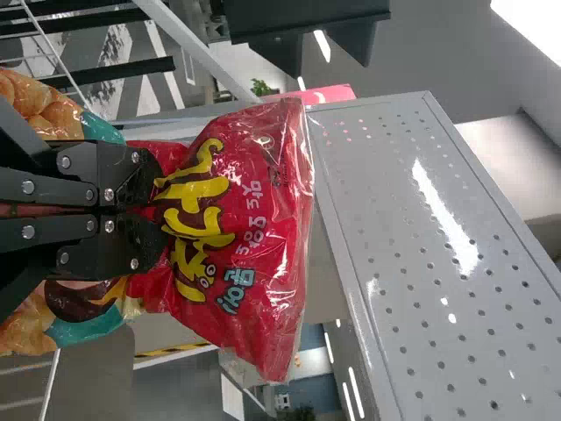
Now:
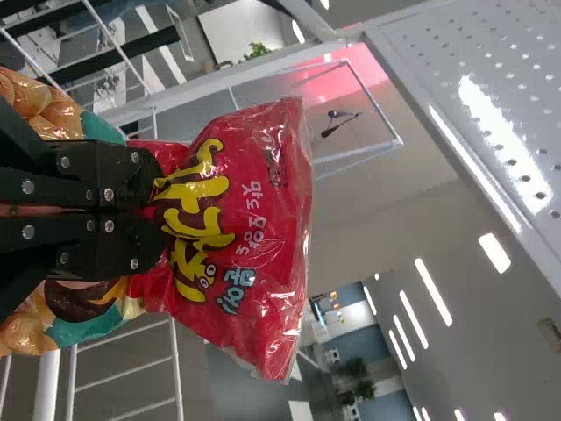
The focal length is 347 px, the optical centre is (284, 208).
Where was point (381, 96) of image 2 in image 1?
hidden
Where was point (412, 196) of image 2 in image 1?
hidden
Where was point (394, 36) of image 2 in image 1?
[313, 123]
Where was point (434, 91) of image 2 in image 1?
[328, 176]
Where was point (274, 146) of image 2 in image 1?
moved
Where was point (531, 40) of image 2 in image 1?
[412, 149]
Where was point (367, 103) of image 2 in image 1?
hidden
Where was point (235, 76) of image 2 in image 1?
[179, 131]
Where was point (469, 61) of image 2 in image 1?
[362, 156]
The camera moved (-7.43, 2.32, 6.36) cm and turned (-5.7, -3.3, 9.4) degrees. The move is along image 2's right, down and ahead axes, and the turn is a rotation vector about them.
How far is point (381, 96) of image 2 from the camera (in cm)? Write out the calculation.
Same point in image 1: hidden, so can't triangulate
Estimated depth ≈ 168.7 cm
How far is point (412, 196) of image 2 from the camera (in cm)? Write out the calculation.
Same point in image 1: hidden, so can't triangulate
Estimated depth ≈ 137.8 cm
